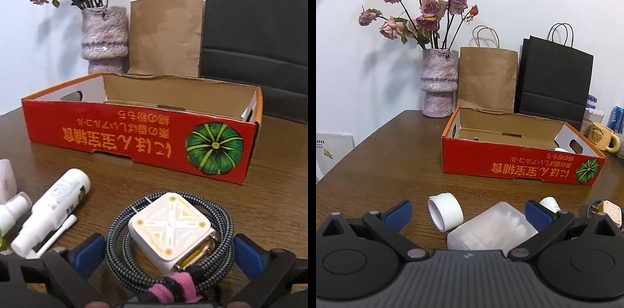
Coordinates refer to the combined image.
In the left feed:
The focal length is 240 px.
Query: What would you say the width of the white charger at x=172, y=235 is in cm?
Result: 4 centimeters
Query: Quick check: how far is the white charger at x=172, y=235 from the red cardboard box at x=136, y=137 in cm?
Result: 16 centimeters
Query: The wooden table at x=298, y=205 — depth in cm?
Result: 23 centimeters
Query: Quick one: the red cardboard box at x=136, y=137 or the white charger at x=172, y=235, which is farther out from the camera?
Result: the red cardboard box
